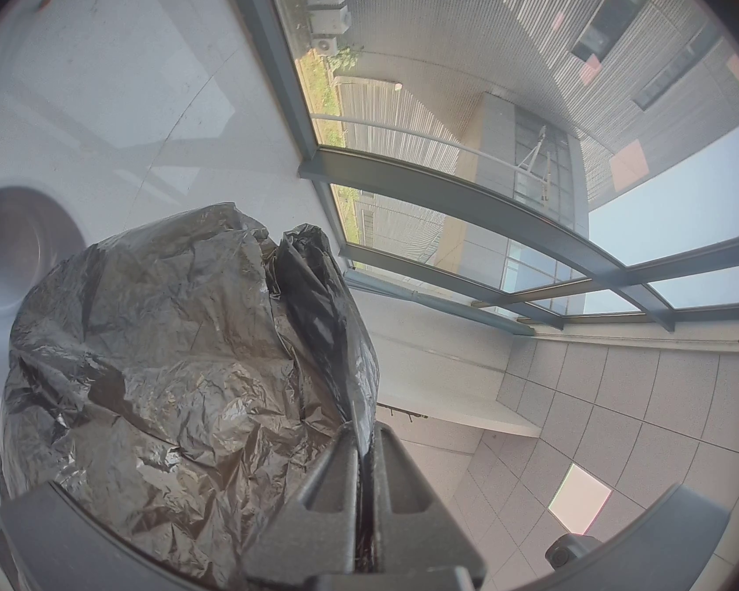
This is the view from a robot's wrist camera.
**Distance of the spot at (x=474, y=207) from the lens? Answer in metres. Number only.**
0.916

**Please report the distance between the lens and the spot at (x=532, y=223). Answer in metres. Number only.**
0.928

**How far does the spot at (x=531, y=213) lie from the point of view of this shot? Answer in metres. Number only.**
0.931

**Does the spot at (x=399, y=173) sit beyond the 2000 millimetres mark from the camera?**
no

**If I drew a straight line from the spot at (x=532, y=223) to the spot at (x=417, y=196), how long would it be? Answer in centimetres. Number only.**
57.3

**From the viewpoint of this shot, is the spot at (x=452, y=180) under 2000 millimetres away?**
yes

